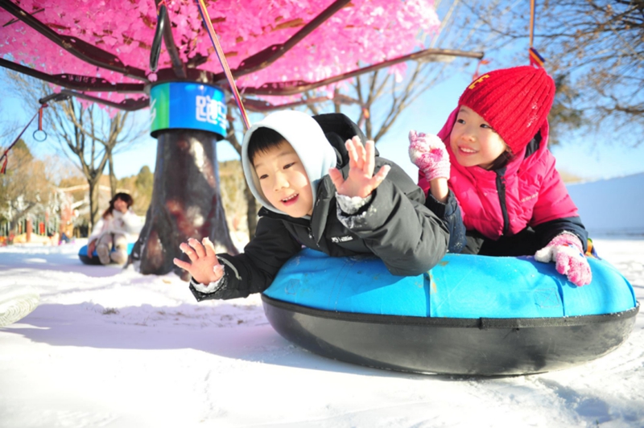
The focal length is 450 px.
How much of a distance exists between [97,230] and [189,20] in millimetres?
3540

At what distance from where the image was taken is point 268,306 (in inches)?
79.0

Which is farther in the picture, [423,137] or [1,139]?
[1,139]

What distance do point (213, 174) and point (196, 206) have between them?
384 millimetres

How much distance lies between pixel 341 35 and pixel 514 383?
3.77 m

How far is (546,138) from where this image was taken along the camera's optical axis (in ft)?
7.37

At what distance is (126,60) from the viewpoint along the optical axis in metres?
4.16

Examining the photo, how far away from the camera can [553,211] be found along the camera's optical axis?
2180 mm

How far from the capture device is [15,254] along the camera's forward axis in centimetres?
644

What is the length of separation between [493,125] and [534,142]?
33 cm

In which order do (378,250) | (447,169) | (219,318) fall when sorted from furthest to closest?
1. (219,318)
2. (447,169)
3. (378,250)

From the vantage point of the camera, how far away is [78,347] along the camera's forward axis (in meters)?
1.86

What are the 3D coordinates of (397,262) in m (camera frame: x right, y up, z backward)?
(0.24, -0.16, -1.45)

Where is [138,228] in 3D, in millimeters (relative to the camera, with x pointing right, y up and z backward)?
(-2563, -196, -6219)

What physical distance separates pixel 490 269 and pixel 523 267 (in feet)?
0.43

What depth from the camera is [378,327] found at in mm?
1570

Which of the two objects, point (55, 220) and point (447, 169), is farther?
point (55, 220)

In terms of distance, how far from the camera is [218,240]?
4.30 meters

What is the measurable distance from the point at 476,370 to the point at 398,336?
11.5 inches

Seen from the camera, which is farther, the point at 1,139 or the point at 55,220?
the point at 55,220

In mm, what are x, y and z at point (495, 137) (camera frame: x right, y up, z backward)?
(815, 358, -2098)

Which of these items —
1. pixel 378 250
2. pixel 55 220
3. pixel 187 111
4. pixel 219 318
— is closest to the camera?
pixel 378 250

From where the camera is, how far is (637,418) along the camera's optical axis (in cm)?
121
